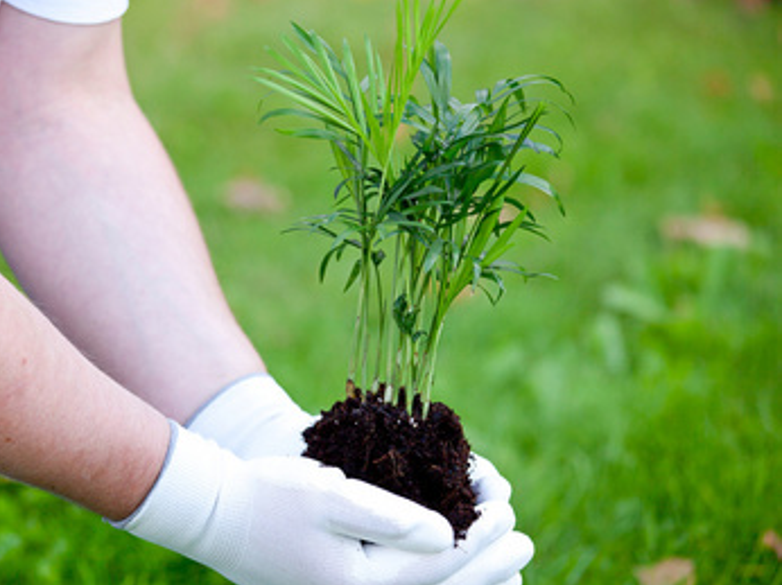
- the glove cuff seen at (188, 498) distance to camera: 81.7cm
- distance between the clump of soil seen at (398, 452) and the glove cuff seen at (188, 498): 11.7cm
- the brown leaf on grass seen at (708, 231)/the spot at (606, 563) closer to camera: the spot at (606, 563)
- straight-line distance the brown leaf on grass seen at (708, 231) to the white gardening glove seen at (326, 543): 103.6cm
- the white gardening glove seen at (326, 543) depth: 81.6cm
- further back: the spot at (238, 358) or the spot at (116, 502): the spot at (238, 358)
